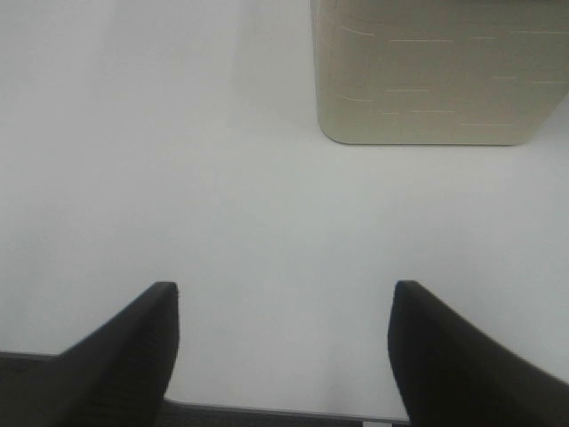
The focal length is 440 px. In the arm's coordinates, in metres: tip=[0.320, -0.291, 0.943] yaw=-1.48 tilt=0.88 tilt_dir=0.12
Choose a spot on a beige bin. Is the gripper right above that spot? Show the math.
Beige bin: pixel (436, 80)
Where the gripper would land: (287, 394)
Gap right in the picture ≈ 0.116 m
Gap up in the picture ≈ 0.213 m
Picture right, in the arm's axes = (cos(yaw), sin(yaw)) = (cos(-1.48), sin(-1.48)) = (0.091, -0.996)
Picture up, in the arm's axes = (-sin(yaw), cos(yaw)) = (0.996, 0.091)
Move = gap right · picture right + gap up · picture up = 0.116 · (0.091, -0.996) + 0.213 · (0.996, 0.091) = (0.223, -0.096) m
New position = tip + move = (0.320, -0.291) + (0.223, -0.096) = (0.543, -0.387) m
Length of the move = √(0.223² + (-0.096)²) = 0.243 m
Lined up (within 0.02 m)? 0.243 ≥ 0.02, so no
